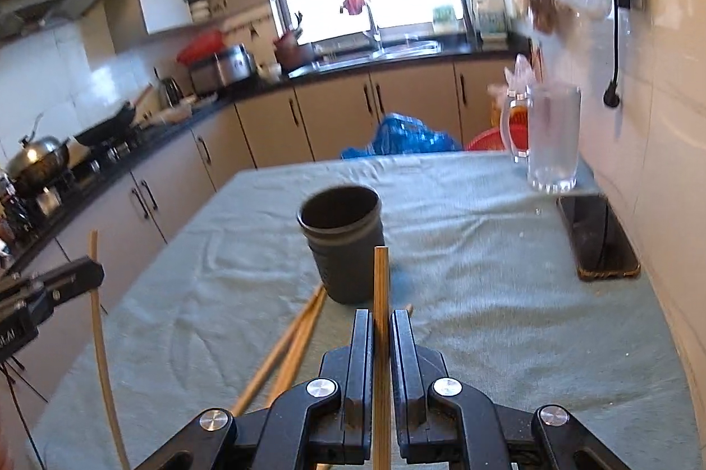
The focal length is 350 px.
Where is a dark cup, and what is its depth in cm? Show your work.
Pixel: (348, 263)
Edges: (314, 258), (382, 231)
Apparent size = sqrt((382 - 314)^2 + (258 - 231)^2) = 73 px
Physical size ≈ 7.1 cm
Depth = focal length * physical size / apparent size = 350 * 7.1 / 73 = 34.0 cm
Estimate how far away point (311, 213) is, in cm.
34.5
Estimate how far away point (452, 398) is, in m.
0.074
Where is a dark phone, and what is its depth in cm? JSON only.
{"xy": [604, 253], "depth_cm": 33.1}
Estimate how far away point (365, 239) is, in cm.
31.6
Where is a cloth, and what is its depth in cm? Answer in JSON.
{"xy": [482, 261], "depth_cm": 37.6}
